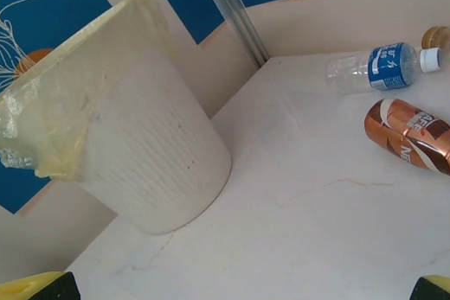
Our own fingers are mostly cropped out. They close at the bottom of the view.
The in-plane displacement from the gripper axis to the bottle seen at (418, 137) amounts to 187 millimetres right and 60 millimetres down.
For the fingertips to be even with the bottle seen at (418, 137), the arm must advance 270 millimetres.
